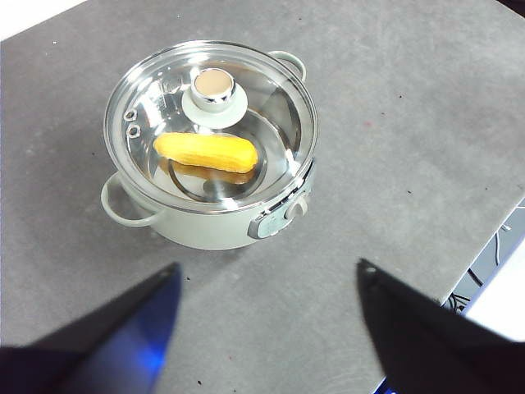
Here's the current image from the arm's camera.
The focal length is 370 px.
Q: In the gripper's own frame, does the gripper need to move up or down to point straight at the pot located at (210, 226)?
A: Down
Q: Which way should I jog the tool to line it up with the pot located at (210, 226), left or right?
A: Left
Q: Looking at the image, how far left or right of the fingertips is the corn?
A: 3.0 inches left
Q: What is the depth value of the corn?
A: 17.7 inches
